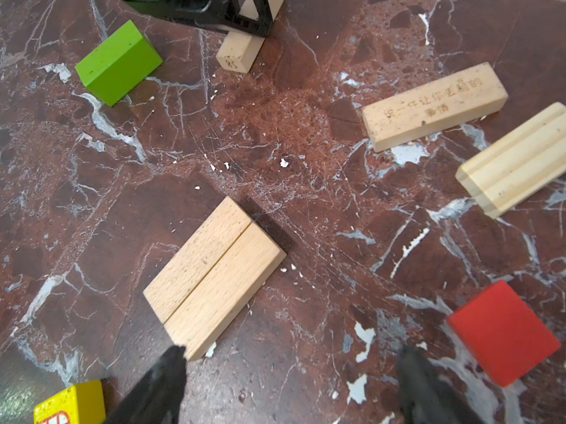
Q1. Counting objects from the left edge of the photo, would the ridged pale block near (528, 159) be counted before the engraved bar near (433, 105)?
A1. No

Q2. To crop this photo so the yellow cube near (68, 417) is cut out but the ridged pale block near (528, 159) stays in, which side should be trimmed: right or left?
A2. Left

Q3. To get the green bar near (119, 62) sliding toward the engraved bar near (433, 105), which side of it do I hit, left or right, camera view?
A3. Left

Q4. Excluding the object nearer the right edge of the view, which one remains, the red cube near (502, 333) or the yellow cube near (68, 417)?
A4. The yellow cube

Q5. If the photo is revealed on screen with an upward wipe, which of the yellow cube near (68, 417) or the red cube near (502, 333) shows up first?
A5. The yellow cube

Q6. Would a rightward sideways sweep of the gripper, in the camera's view, be the direction that could clip the green bar near (119, 62)?
A6. No

